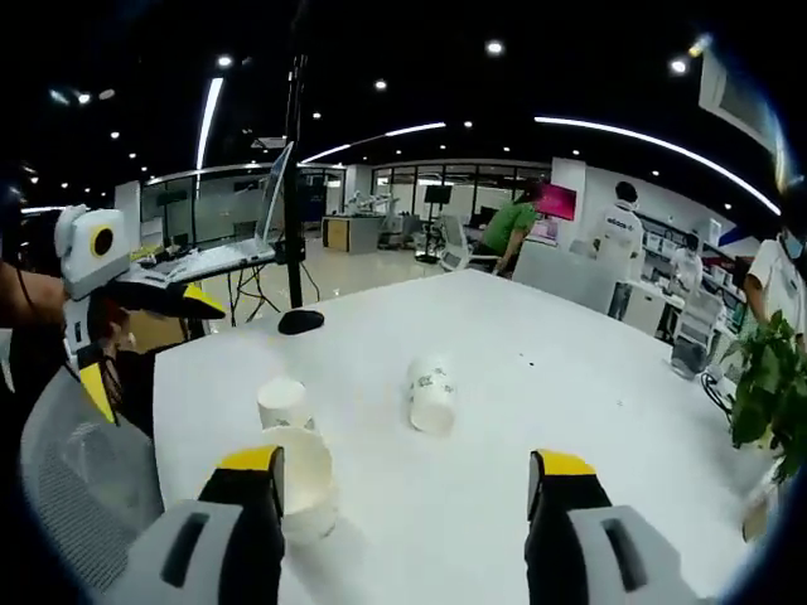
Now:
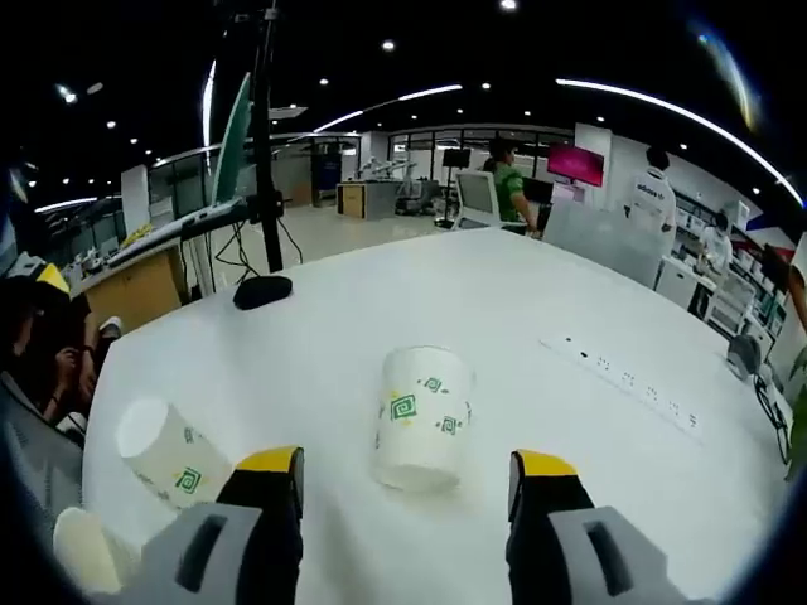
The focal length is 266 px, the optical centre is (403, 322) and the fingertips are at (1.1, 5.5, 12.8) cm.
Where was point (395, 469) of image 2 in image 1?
[423, 412]
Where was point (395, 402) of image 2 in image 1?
[419, 379]
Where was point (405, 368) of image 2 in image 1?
[424, 363]
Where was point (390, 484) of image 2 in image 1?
[418, 427]
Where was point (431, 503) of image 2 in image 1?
[442, 440]
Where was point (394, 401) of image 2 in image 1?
[418, 379]
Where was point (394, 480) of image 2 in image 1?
[420, 424]
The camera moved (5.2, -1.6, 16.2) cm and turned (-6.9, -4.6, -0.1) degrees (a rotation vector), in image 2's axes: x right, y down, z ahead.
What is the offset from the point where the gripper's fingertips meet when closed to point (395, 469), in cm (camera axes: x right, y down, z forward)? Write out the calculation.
Same point in image 1: (423, 412)
Lens distortion: too large to triangulate
Estimated depth: about 13.4 cm
Right of the camera: about -0.5 cm
Down from the camera: about 8.3 cm
From the fingertips = (right, down, depth) - fingertips = (-0.5, 8.3, 13.4) - (1.1, 5.5, 12.8) = (-1.6, 2.8, 0.6) cm
Would closing now pinch that exact spot? no
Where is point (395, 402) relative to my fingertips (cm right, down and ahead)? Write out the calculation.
Same point in image 1: (419, 379)
Lens distortion: small
Corrected for the turn = (419, 379) rotated by (6.9, 4.6, 0.1) degrees = (440, 347)
Parallax in y = 347 - 402 = -55 px
Pixels from centre = 347 - 322 = 25 px
Depth = (focal length * move down - pixels from centre * move ahead) / parallax = (266 * (-1.6) - 25 * 16.2) / (-55) = (-425.6 - 405) / (-55) = -830.6 / (-55) = 15.1 cm
Right of the camera: about -0.5 cm
Down from the camera: about 4.7 cm
From the fingertips = (right, down, depth) - fingertips = (-0.5, 4.7, 15.1) - (1.1, 5.5, 12.8) = (-1.6, -0.8, 2.3) cm
Would closing now pinch that exact spot? no
